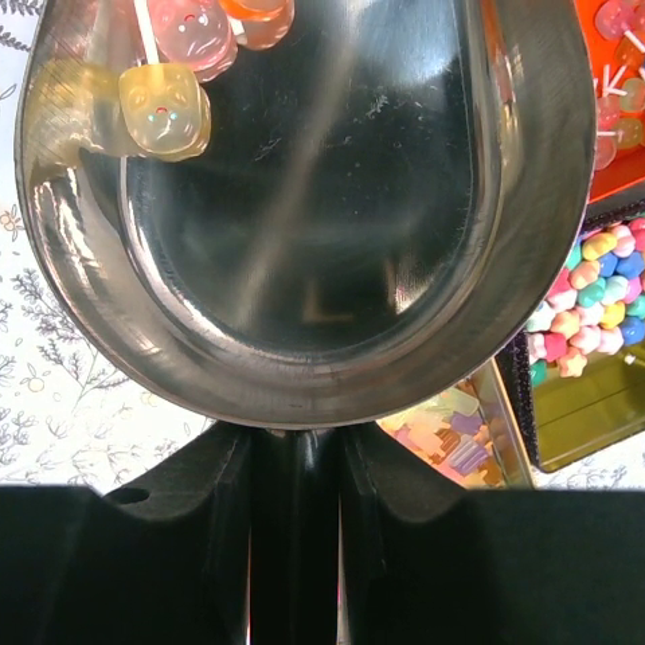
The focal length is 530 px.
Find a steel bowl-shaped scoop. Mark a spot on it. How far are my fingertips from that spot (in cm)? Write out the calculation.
Where the fingertips would meet: at (297, 396), depth ≈ 14.9 cm
Steel bowl-shaped scoop: at (372, 222), depth ≈ 12.9 cm
Forward = object depth - fingertip depth = 12.9 - 14.9 = -2.0 cm
Right of the fingertips ≈ 1.8 cm
Down from the fingertips ≈ -4.5 cm
Total distance = √(forward² + right² + down²) = √((-2.0)² + 1.8² + (-4.5)²) = 5.2 cm
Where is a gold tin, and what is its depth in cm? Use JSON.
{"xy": [632, 390], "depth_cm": 43.4}
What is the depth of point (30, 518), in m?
0.033
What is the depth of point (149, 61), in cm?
12.1
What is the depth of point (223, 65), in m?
0.130
